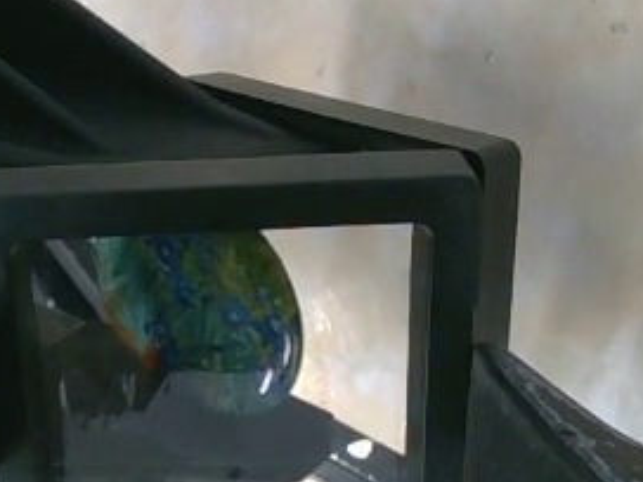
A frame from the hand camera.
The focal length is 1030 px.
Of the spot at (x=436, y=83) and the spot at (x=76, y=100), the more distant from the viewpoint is the spot at (x=436, y=83).
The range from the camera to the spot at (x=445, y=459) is 0.149 m.
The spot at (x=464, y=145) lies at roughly 0.153 m from the camera.
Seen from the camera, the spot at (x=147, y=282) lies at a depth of 0.148 m.
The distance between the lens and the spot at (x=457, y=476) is 0.150 m.
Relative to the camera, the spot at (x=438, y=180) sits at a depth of 0.133 m.
